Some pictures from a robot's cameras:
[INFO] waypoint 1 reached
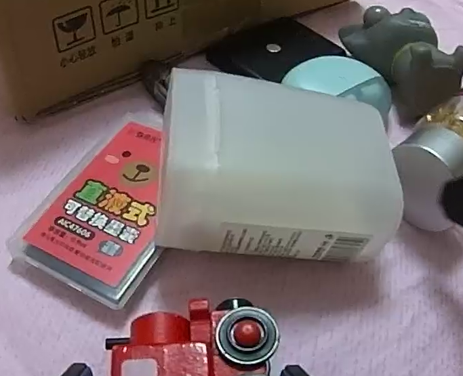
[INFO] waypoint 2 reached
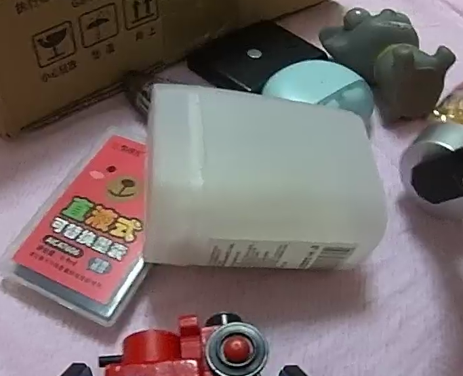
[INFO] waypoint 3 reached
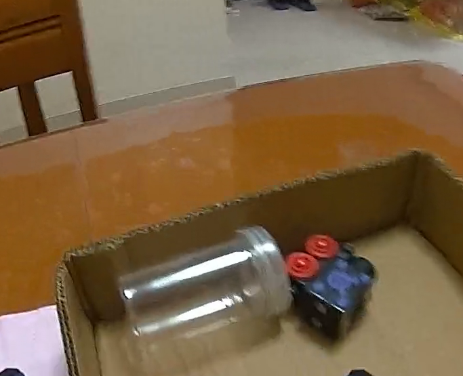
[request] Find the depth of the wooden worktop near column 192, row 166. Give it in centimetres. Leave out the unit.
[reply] 45.2
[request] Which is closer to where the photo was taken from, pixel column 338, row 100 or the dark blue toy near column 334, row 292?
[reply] dark blue toy near column 334, row 292
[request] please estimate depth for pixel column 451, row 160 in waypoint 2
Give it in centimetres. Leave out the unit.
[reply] 18.3
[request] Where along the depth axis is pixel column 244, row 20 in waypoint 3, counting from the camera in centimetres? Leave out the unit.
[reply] 306.1
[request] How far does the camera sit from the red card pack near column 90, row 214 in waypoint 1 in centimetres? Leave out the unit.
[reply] 19.0
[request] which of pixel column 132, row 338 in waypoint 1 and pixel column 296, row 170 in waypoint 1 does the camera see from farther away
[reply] pixel column 296, row 170 in waypoint 1
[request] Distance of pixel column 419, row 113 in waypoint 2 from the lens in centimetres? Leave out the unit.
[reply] 25.6
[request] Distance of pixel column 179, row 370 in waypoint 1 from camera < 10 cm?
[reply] No.
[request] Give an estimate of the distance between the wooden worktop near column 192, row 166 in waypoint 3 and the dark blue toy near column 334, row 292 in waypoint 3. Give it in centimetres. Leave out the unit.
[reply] 21.4
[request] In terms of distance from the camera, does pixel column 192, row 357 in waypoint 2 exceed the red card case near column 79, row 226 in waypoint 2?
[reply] No.
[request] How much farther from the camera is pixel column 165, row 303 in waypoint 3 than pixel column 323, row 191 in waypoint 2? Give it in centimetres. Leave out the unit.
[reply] 10.0
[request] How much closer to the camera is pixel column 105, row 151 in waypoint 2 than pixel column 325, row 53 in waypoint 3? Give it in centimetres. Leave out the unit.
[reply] 235.6
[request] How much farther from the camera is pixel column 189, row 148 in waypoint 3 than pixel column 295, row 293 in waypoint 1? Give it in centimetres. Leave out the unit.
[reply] 29.7
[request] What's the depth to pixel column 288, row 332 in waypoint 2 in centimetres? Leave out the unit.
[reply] 17.7
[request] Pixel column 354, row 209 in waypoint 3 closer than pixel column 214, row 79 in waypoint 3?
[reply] Yes.
